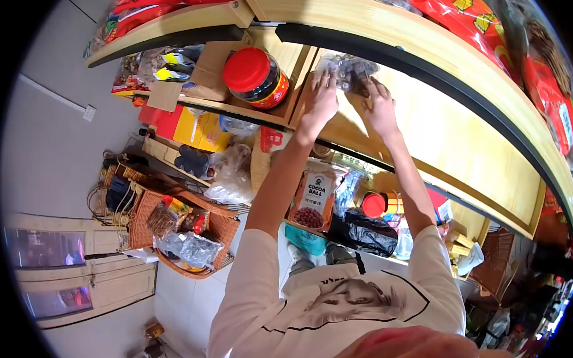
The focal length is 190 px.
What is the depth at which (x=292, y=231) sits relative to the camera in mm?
1433

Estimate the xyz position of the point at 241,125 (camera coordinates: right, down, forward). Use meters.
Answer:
(-0.207, -0.242, 0.849)

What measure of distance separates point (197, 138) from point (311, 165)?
1.686 feet

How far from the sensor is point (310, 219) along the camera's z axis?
2.678 feet

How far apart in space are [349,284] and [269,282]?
242 mm

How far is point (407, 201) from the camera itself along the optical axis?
37.3cm

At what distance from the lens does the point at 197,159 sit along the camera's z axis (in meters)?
0.888

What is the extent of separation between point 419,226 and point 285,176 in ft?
1.069

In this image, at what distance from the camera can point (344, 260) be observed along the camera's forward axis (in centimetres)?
76.4

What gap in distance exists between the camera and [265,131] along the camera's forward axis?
84.3cm

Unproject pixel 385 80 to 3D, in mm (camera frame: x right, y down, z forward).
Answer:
(300, -304, 483)

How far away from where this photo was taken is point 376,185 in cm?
84.9

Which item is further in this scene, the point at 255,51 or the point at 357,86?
the point at 357,86

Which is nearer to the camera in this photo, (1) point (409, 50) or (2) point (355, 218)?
(1) point (409, 50)

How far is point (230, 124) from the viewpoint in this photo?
84.9 cm

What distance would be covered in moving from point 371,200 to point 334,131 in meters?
0.347

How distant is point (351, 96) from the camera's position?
50.2 cm

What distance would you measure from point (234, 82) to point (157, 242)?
1042mm

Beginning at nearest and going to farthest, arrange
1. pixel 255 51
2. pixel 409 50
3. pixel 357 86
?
pixel 409 50, pixel 255 51, pixel 357 86

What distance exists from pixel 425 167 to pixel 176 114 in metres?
1.053

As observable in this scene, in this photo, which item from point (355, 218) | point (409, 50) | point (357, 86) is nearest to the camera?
point (409, 50)

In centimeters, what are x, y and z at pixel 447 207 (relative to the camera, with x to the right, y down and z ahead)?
(83.1, 14.8, 74.1)
